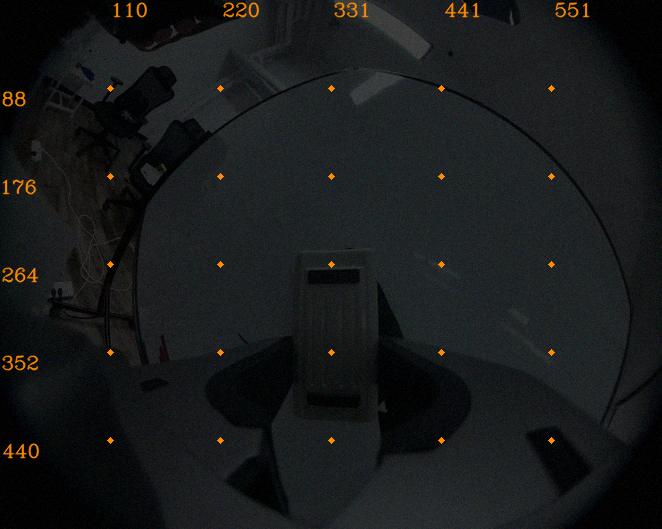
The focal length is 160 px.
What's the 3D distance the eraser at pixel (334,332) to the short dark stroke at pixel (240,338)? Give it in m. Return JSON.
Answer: {"value_m": 0.109}
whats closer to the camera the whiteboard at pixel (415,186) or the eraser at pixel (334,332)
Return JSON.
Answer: {"value": "eraser"}
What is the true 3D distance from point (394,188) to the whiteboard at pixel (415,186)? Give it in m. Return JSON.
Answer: {"value_m": 0.023}
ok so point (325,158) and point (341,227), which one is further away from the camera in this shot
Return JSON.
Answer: {"value": "point (325,158)"}
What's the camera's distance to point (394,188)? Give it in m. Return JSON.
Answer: {"value_m": 0.150}
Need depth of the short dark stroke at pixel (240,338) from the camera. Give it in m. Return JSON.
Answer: {"value_m": 0.134}
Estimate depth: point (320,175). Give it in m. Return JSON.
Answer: {"value_m": 0.173}
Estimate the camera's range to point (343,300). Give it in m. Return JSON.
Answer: {"value_m": 0.094}
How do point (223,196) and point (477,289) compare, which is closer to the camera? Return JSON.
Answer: {"value": "point (477,289)"}
